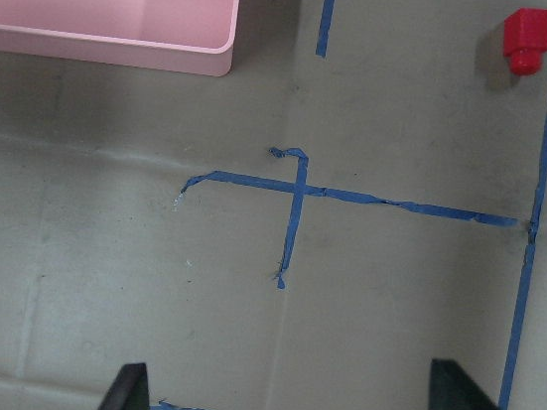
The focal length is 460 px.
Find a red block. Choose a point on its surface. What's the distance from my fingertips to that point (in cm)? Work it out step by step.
Where the fingertips would meet: pixel (286, 371), depth: about 16.0 cm
Red block: pixel (526, 39), depth: about 42.9 cm
Forward = object depth - fingertip depth = 42.9 - 16.0 = 26.9 cm
Right of the fingertips: about 24.4 cm
Down from the fingertips: about -21.3 cm
Total distance = sqrt(forward^2 + right^2 + down^2) = sqrt(26.9^2 + 24.4^2 + (-21.3)^2) = 42.1 cm
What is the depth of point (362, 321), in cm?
46.5
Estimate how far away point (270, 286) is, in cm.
46.6
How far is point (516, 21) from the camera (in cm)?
43.7
